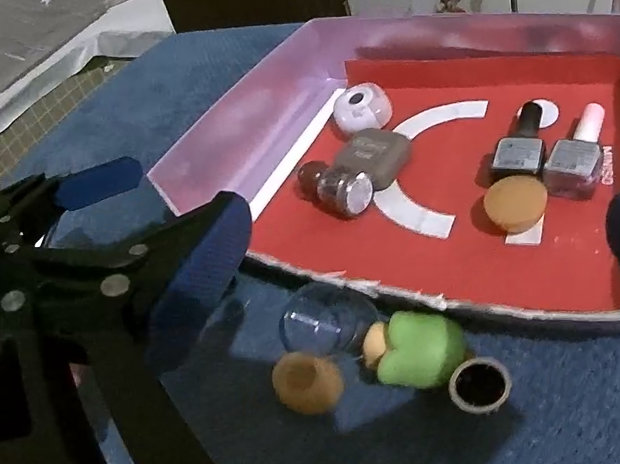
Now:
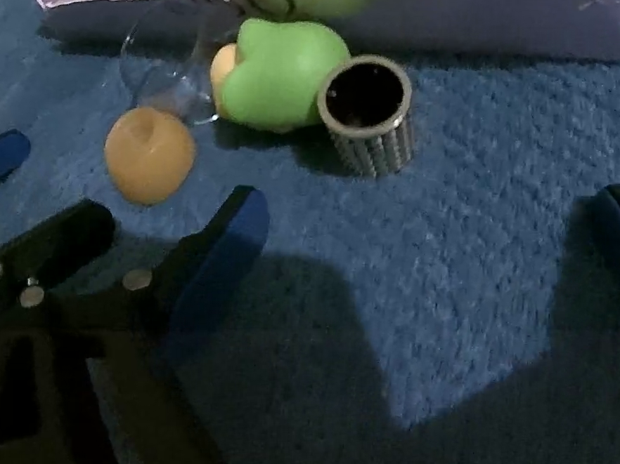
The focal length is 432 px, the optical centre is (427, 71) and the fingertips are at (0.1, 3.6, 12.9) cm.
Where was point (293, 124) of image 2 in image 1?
[425, 386]
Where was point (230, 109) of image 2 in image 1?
[381, 379]
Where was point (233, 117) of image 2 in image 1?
[382, 382]
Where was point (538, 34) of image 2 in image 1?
[600, 328]
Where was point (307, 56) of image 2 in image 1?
[436, 344]
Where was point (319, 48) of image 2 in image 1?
[443, 337]
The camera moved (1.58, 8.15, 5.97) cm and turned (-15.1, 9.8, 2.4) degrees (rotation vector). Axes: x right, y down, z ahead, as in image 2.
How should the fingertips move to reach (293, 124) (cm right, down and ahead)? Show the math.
Same point in image 1: (425, 386)
Lens distortion: too large to triangulate
Depth by eye: about 12.6 cm
Right of the camera: about -4.1 cm
Down from the camera: about 1.6 cm
Offset = (right, down, depth) - fingertips = (-4.1, 1.6, 12.6) - (0.1, 3.6, 12.9) = (-4.2, -2.0, -0.3) cm
Between the fingers? no
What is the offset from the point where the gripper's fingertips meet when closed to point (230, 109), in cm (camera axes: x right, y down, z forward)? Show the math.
Same point in image 1: (381, 379)
Lens distortion: too large to triangulate
Depth by eye: about 12.1 cm
Right of the camera: about -6.0 cm
Down from the camera: about 1.1 cm
Offset = (right, down, depth) - fingertips = (-6.0, 1.1, 12.1) - (0.1, 3.6, 12.9) = (-6.1, -2.5, -0.8) cm
Between the fingers? no
